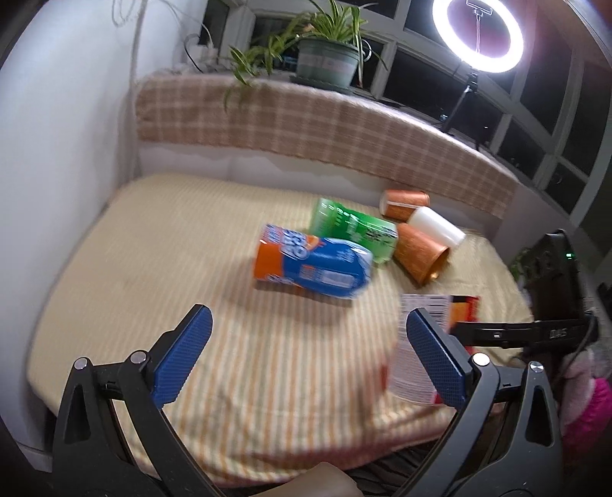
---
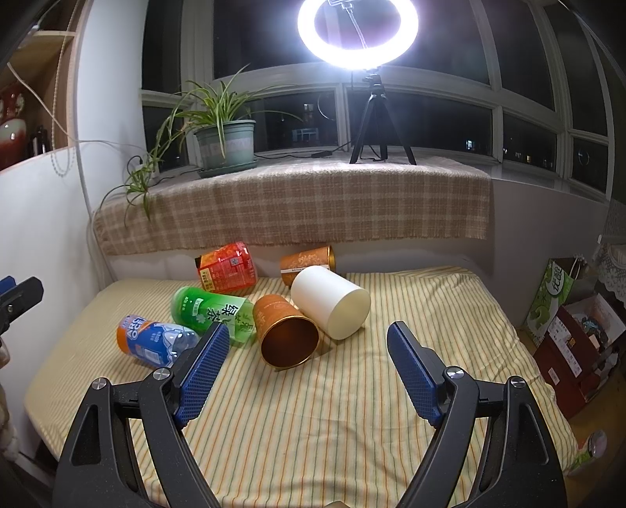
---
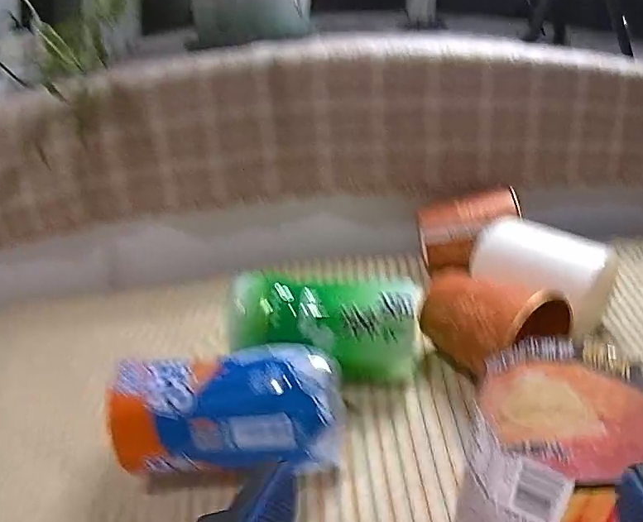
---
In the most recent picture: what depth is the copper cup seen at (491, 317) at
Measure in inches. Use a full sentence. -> The copper cup seen at (491, 317) appears at a camera distance of 11.2 inches.
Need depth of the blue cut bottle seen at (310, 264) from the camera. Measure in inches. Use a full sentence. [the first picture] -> The depth of the blue cut bottle seen at (310, 264) is 9.5 inches.
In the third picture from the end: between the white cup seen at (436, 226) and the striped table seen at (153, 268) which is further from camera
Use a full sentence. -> Comparing how far the white cup seen at (436, 226) and the striped table seen at (153, 268) are from the camera, the farther is the white cup.
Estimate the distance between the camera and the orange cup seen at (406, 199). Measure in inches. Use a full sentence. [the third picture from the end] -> The camera sees the orange cup seen at (406, 199) at a depth of 16.4 inches.
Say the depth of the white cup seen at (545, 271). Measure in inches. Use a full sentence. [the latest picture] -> Seen from the camera, the white cup seen at (545, 271) lies at a depth of 12.9 inches.
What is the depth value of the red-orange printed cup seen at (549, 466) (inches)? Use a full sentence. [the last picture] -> In camera coordinates, the red-orange printed cup seen at (549, 466) has a depth of 5.6 inches.
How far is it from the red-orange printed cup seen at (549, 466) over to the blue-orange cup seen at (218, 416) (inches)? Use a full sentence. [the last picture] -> Measured in 3D, the distance from the red-orange printed cup seen at (549, 466) to the blue-orange cup seen at (218, 416) is 6.3 inches.
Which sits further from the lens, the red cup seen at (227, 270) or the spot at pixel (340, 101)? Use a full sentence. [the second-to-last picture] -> Of the spot at pixel (340, 101) and the red cup seen at (227, 270), the one sitting further away is the spot at pixel (340, 101).
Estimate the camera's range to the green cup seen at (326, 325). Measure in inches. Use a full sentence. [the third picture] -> The green cup seen at (326, 325) sits 12.1 inches from the camera.
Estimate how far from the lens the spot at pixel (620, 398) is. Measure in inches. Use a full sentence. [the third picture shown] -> The camera sees the spot at pixel (620, 398) at a depth of 6.5 inches.
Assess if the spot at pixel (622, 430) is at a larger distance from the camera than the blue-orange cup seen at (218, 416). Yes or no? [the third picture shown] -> No.
